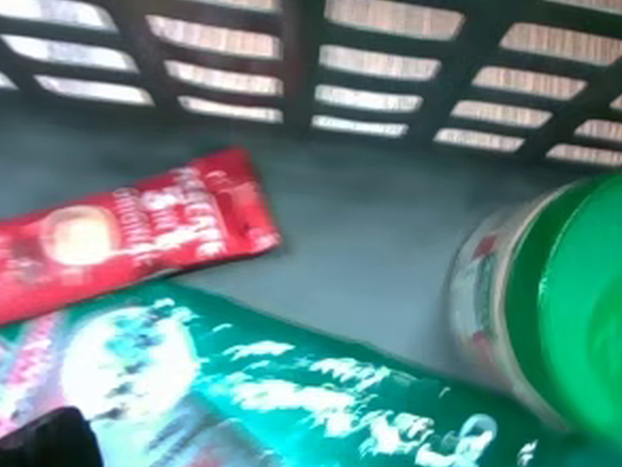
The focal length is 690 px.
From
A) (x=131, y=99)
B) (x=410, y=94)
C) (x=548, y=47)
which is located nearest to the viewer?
(x=548, y=47)

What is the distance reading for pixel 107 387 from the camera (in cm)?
21.4

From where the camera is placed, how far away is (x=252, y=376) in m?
0.215

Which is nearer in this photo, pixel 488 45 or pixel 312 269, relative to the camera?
pixel 488 45

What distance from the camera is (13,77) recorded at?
206mm

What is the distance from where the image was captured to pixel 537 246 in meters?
0.149

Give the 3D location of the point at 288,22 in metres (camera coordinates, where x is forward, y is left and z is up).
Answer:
(0.148, 0.004, 0.044)

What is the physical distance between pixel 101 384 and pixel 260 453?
4.9 cm

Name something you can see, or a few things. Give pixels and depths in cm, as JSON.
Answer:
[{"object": "green printed packet", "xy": [307, 455], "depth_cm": 21.2}, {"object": "red sachet", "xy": [33, 263], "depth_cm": 21.3}]

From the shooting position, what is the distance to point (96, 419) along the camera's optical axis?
213 mm

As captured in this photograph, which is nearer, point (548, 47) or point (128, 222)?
point (548, 47)

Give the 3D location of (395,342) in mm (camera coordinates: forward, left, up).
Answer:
(223, -27, -35)

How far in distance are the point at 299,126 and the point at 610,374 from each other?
0.386ft

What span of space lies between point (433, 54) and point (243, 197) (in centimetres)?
9.2

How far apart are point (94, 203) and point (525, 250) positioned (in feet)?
0.421

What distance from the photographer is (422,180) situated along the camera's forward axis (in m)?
0.226

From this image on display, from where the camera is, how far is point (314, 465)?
211 millimetres

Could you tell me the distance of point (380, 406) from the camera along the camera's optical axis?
0.214 meters
